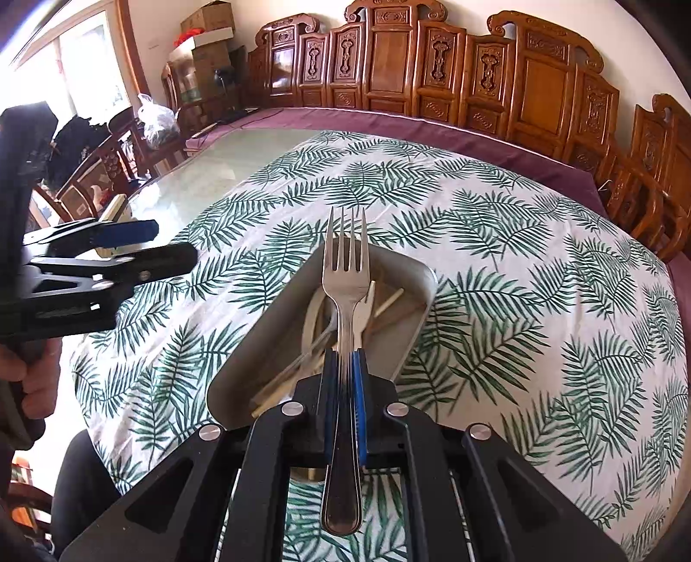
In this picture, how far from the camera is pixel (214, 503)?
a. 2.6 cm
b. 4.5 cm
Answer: b
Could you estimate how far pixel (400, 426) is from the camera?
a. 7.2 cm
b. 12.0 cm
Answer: a
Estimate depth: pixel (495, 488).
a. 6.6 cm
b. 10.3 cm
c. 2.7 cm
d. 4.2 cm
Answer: d
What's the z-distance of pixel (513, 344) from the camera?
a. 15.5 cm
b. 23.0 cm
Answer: b
